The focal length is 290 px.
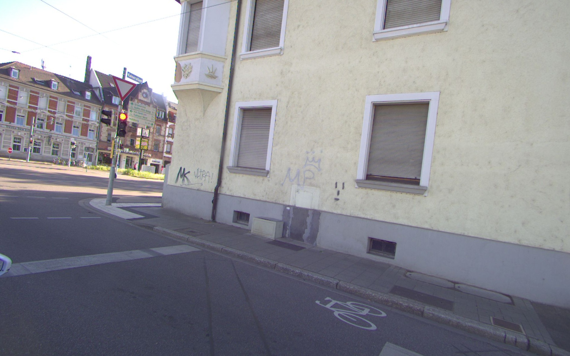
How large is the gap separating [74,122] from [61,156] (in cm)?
610

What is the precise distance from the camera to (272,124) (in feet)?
26.8

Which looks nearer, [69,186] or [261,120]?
[261,120]

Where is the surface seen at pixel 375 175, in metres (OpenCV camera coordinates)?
(2.08, -0.23, 6.79)

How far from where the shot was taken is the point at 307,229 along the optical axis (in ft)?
24.1

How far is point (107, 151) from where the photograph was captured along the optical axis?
54225mm

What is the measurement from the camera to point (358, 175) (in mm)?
6831

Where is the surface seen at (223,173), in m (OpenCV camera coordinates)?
(-1.93, -0.37, 9.04)

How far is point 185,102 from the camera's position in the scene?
9896 millimetres

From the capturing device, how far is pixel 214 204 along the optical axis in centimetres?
894

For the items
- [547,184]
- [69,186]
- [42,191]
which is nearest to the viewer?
[547,184]

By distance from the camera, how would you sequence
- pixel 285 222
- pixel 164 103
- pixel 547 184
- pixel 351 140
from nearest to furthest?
pixel 547 184, pixel 351 140, pixel 285 222, pixel 164 103

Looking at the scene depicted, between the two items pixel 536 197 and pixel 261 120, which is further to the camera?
pixel 261 120

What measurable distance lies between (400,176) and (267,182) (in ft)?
11.4

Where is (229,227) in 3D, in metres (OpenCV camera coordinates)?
(-1.65, 1.15, 8.50)

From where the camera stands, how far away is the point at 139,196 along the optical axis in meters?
14.2

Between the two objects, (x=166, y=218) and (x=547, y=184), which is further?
(x=166, y=218)

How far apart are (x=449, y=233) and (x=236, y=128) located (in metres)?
6.18

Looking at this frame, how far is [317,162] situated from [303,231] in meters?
1.71

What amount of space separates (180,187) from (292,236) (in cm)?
458

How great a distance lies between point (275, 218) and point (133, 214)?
181 inches

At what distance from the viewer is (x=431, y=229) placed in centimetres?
601

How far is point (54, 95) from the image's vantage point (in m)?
48.2
